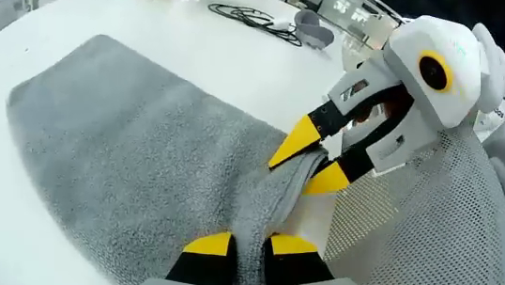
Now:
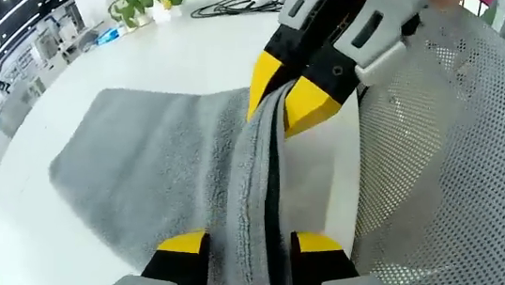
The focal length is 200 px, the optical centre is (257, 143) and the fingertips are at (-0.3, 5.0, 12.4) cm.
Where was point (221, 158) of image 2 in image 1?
[231, 176]
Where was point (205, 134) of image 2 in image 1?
[210, 139]
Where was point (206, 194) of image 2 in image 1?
[208, 206]
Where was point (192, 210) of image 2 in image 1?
[180, 214]
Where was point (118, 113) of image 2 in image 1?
[112, 66]
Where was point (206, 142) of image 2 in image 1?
[213, 150]
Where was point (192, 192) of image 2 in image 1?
[182, 194]
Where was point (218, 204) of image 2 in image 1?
[217, 220]
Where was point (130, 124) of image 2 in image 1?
[123, 85]
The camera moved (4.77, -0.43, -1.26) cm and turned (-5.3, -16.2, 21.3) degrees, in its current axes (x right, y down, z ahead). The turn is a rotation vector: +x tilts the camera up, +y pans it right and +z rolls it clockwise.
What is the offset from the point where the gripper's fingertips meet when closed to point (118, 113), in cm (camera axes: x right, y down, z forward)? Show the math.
In image 1: (112, 66)
Lens distortion: too large to triangulate
Depth by eye ≈ 22.6 cm
Right of the camera ≈ -19.2 cm
Down from the camera ≈ -4.2 cm
From the fingertips = (right, down, depth) - fingertips = (-19.2, -4.2, 22.6) - (-0.3, 5.0, 12.4) = (-18.9, -9.2, 10.2) cm
Is that point where the fingertips would close? no
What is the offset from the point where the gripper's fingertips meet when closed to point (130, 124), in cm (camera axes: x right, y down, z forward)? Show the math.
In image 1: (123, 85)
Lens distortion: too large to triangulate
Depth by eye ≈ 21.1 cm
Right of the camera ≈ -15.6 cm
Down from the camera ≈ -2.4 cm
From the fingertips = (right, down, depth) - fingertips = (-15.6, -2.4, 21.1) - (-0.3, 5.0, 12.4) = (-15.3, -7.4, 8.7) cm
Is that point where the fingertips would close? no
